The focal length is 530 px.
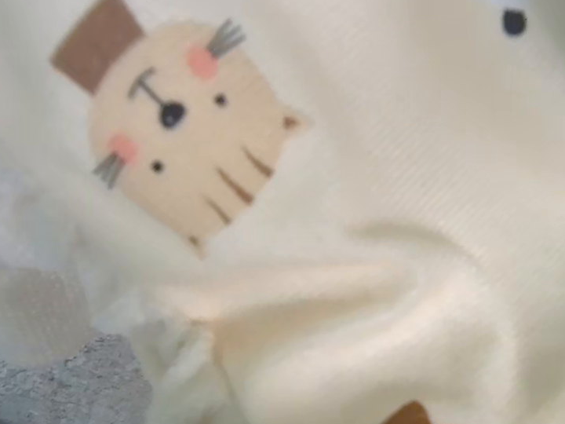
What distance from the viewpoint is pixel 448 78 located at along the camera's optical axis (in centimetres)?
9.8

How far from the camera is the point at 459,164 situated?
95mm

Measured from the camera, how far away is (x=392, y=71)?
96 mm

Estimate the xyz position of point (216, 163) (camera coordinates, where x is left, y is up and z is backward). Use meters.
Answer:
(0.010, 0.007, -0.091)

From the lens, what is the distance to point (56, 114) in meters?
0.09

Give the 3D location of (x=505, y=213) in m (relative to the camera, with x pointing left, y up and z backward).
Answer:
(-0.042, 0.000, -0.093)

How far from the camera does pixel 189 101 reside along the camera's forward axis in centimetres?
9.2

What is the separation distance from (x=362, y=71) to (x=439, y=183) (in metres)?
0.02

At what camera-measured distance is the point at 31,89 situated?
0.09 metres

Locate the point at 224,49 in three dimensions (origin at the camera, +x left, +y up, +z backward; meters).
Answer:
(0.008, 0.024, -0.093)

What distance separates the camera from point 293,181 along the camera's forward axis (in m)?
0.09

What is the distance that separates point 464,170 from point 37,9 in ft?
0.23

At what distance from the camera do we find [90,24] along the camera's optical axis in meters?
0.09

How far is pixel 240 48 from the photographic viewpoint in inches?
3.66
